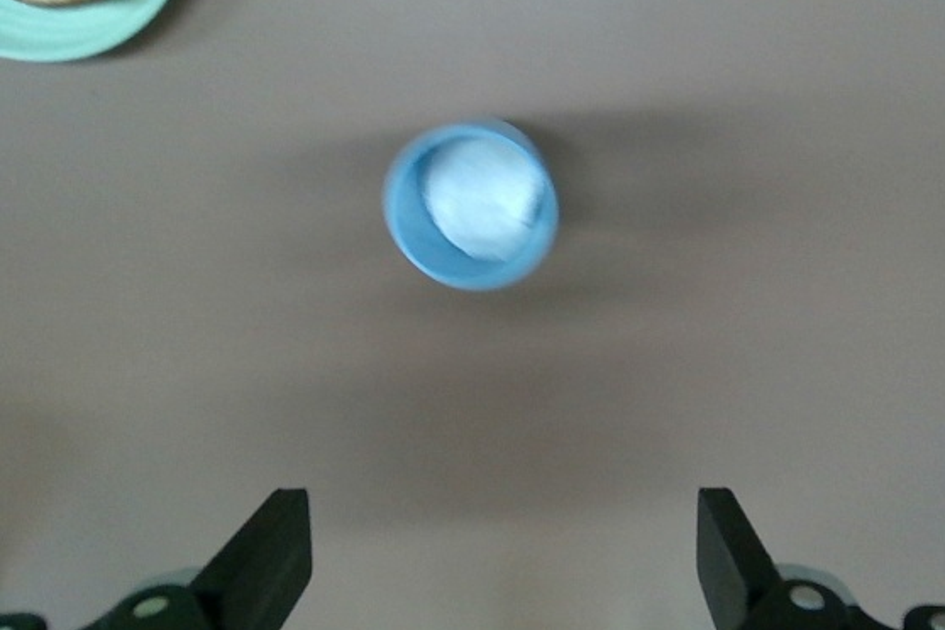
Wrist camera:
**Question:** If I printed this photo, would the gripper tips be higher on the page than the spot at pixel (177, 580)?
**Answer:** Yep.

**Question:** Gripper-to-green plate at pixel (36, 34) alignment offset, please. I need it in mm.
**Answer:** Go 279 mm left and 168 mm up.

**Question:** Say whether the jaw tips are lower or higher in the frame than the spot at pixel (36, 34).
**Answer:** In the frame, the jaw tips appear lower than the spot at pixel (36, 34).

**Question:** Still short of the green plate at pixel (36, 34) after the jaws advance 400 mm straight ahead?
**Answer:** nope

